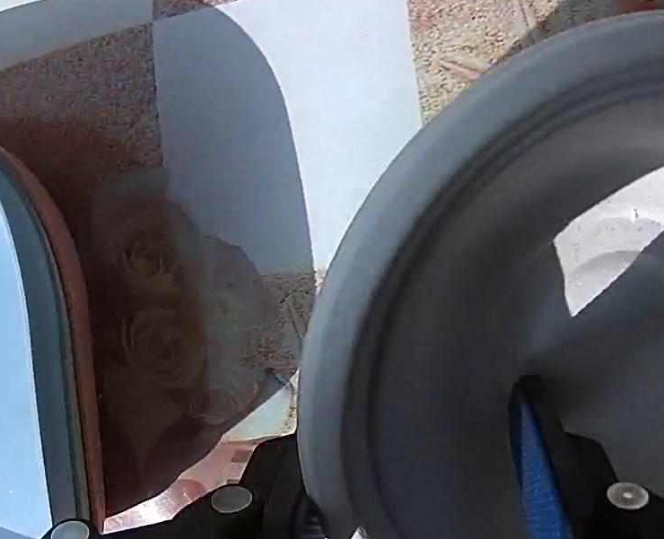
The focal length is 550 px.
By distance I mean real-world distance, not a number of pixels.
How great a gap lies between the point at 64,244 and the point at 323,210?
71 millimetres

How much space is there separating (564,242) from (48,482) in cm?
13.8

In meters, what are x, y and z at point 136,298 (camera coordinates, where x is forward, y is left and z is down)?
(0.162, 0.060, 0.009)

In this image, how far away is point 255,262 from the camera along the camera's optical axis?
0.15 meters

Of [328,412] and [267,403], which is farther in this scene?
[267,403]

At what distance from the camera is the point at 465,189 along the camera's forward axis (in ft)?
0.31

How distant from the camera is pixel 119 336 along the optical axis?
0.17 meters

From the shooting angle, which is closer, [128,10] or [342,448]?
[342,448]

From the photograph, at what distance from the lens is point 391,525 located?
106 millimetres

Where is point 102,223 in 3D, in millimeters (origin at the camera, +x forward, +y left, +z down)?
(159, 71, -13)

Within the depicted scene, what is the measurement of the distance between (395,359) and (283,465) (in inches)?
1.22

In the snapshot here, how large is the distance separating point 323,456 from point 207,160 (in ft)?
0.29

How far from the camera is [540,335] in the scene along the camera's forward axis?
12.9 centimetres

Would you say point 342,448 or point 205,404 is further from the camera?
point 205,404

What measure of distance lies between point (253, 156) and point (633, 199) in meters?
0.10

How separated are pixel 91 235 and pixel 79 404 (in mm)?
54

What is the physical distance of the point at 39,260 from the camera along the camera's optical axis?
4.75 inches

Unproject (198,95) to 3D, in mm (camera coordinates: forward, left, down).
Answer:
(148, 39, -48)

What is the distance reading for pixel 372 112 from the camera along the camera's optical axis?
142 mm

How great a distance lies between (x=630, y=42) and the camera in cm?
7.7

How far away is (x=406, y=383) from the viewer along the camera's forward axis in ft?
0.37
